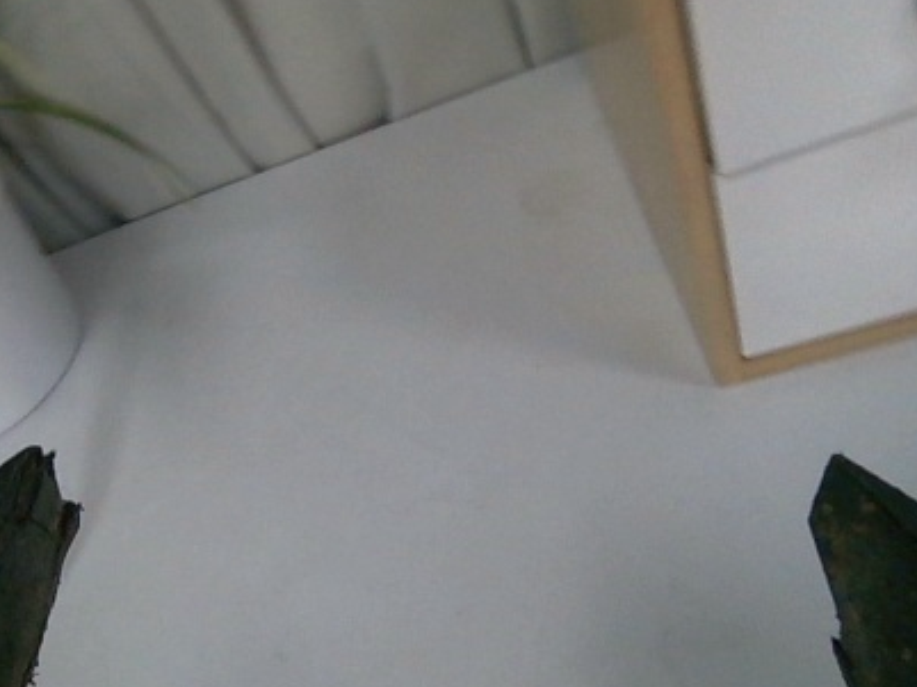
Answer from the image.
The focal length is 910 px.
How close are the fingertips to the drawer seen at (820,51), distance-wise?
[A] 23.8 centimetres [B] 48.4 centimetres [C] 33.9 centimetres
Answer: [A] 23.8 centimetres
